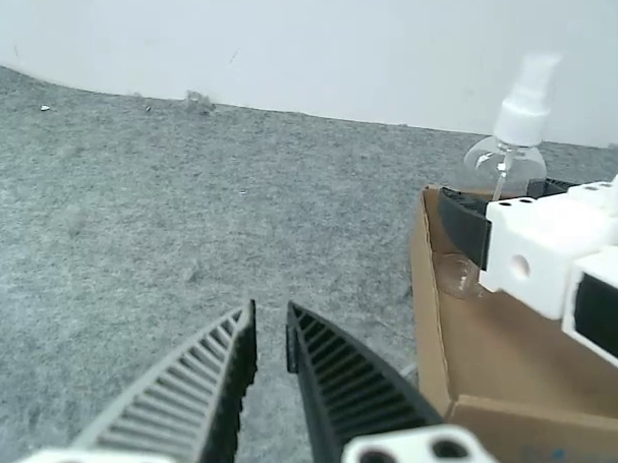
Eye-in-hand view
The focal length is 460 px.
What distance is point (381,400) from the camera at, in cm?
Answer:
8.6
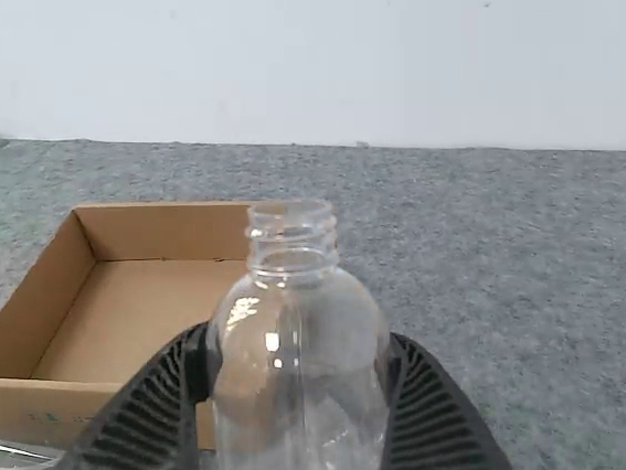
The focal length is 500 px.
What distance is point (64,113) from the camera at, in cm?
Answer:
53.0
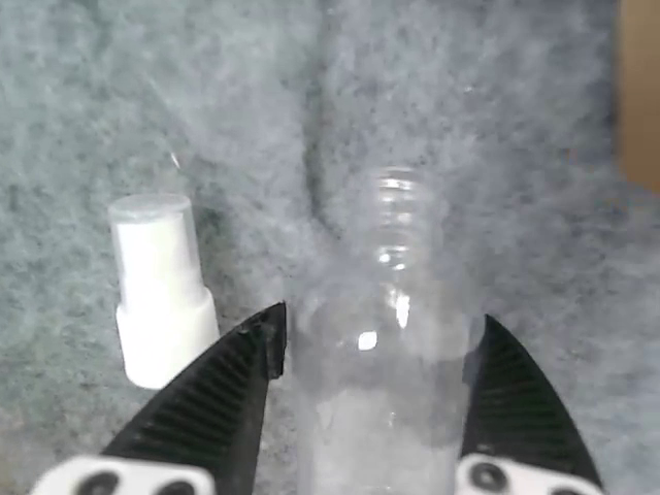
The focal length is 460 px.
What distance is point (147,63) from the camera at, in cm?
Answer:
11.4
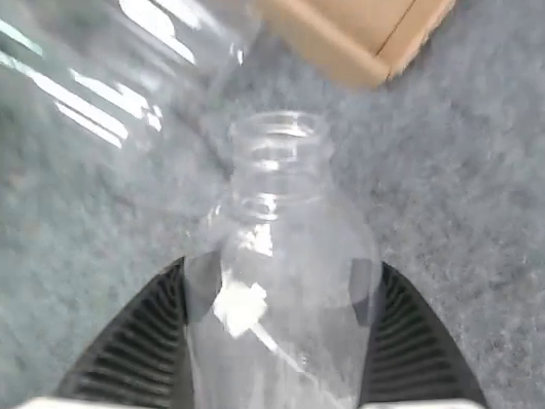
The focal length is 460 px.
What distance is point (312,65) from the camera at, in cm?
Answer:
22.9
